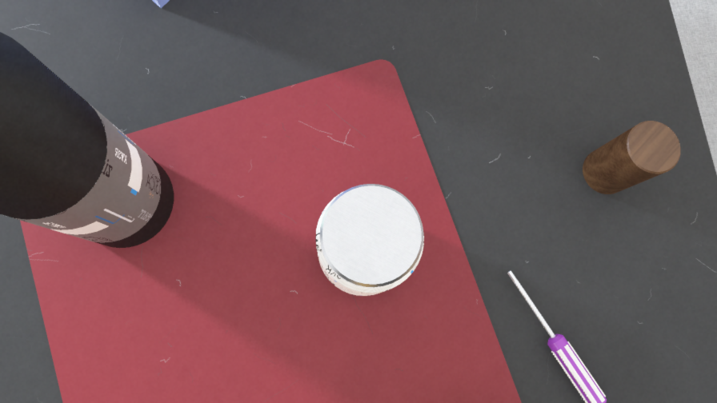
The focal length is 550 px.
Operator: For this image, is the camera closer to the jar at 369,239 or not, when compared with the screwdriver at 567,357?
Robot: yep
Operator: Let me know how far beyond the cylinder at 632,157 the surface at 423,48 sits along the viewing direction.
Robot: approximately 0.099 m
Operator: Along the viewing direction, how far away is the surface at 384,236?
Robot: approximately 0.399 m
